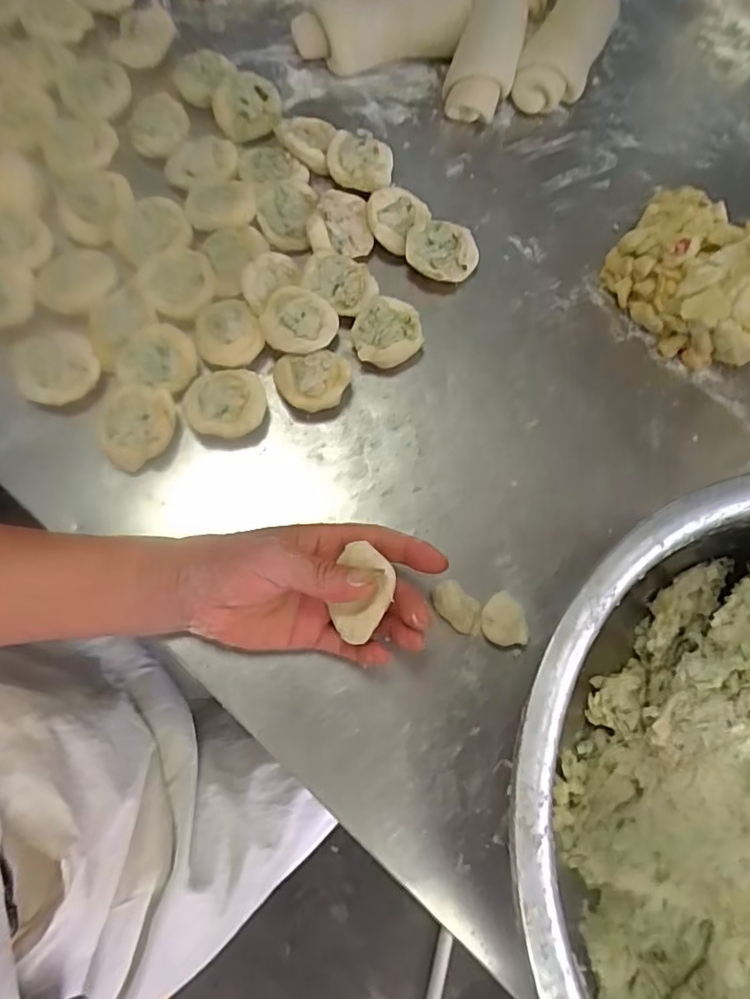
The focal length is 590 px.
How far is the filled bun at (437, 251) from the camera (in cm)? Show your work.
Opposite edges: (404, 253), (479, 253)
Real size: about 6.2 cm
Size in the image = 479 - 404 = 75 px
Depth = focal length * real size / size in the image = 590 * 6.2 / 75 = 48.8 cm
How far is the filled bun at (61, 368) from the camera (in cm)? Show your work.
Opposite edges: (11, 367), (101, 367)
Real size: about 6.4 cm
Size in the image = 101 - 11 = 90 px
Depth = focal length * real size / size in the image = 590 * 6.4 / 90 = 42.0 cm
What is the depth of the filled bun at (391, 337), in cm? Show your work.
Opposite edges: (383, 295), (383, 370)
Real size: about 5.9 cm
Size in the image = 370 - 295 = 75 px
Depth = focal length * real size / size in the image = 590 * 5.9 / 75 = 46.4 cm
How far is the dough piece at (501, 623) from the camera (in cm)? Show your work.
Opposite edges: (504, 591), (504, 649)
Real size: about 4.0 cm
Size in the image = 649 - 591 = 58 px
Depth = focal length * real size / size in the image = 590 * 4.0 / 58 = 40.7 cm
